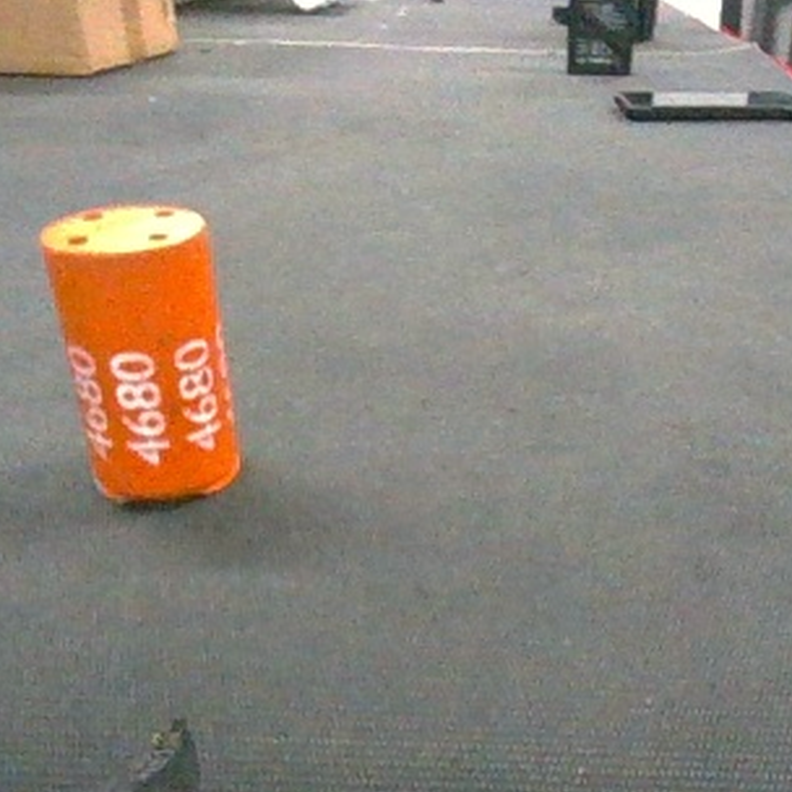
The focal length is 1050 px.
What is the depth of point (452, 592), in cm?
28.3
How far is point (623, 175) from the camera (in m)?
0.740
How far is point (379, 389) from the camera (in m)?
0.399
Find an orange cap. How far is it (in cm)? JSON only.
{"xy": [139, 355], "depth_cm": 29.1}
